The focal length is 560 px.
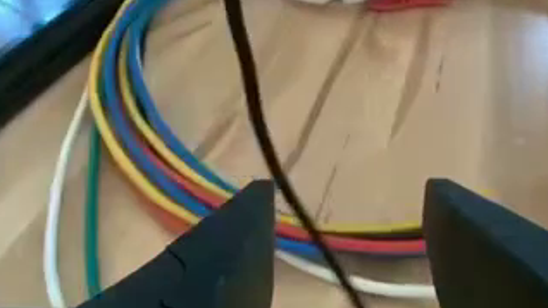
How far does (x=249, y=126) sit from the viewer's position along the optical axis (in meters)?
0.28

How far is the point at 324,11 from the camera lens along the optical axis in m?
0.38

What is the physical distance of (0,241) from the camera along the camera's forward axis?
224 millimetres

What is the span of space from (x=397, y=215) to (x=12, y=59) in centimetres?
21.3

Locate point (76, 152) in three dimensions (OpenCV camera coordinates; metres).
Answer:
(-0.092, -0.001, 0.261)

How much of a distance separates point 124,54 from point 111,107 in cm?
4.9

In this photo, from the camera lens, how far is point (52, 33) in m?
0.32

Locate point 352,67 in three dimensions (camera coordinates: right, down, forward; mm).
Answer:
(46, -51, 322)

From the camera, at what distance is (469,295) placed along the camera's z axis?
8.2 cm

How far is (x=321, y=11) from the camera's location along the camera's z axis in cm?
37.5

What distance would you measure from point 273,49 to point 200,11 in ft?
0.22

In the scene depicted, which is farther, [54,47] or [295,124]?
[54,47]

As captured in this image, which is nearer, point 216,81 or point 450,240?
point 450,240

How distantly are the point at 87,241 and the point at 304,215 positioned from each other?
0.09m

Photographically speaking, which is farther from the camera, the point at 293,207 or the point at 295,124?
the point at 295,124

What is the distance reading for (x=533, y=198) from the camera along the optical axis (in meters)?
0.25

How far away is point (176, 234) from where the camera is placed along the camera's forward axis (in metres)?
0.23

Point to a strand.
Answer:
(238, 49)
